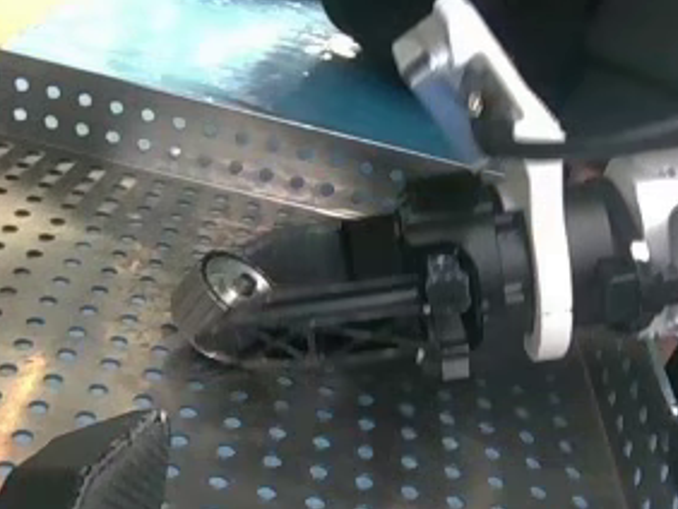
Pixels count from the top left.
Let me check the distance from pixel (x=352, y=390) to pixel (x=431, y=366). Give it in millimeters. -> Approximately 33 millimeters
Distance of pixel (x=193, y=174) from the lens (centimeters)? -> Approximately 44.4 centimeters
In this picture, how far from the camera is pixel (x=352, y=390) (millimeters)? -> Approximately 326 millimeters
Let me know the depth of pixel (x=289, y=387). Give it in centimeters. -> Approximately 31.9 centimeters
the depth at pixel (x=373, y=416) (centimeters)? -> Approximately 31.4 centimeters
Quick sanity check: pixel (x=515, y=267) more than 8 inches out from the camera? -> Yes
